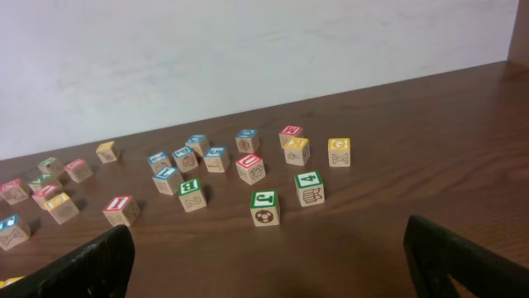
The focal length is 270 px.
Q: I need to center on the yellow-faced cube located at x=296, y=147. Shift left or right? Reply in plain English.
A: The yellow-faced cube located at x=296, y=147 is positioned to the gripper's right.
Q: The blue-lettered cube located at x=168, y=178: left or right of the hand? Reply in plain English.
A: The blue-lettered cube located at x=168, y=178 is positioned to the gripper's left.
Q: Please estimate how far the yellow-faced cube located at x=296, y=147 lies ahead of the gripper tips along its pointing axis. [m] Reply in plain English.
A: The yellow-faced cube located at x=296, y=147 lies ahead of the gripper tips, along the gripper axis, by 0.290 m.
Q: Along the approach direction, how far is the blue-lettered cube located at x=168, y=178 past the fingertips? [m] Reply in plain English.
A: The forward offset of the blue-lettered cube located at x=168, y=178 from the gripper's fingertips along the tool axis is 0.266 m.
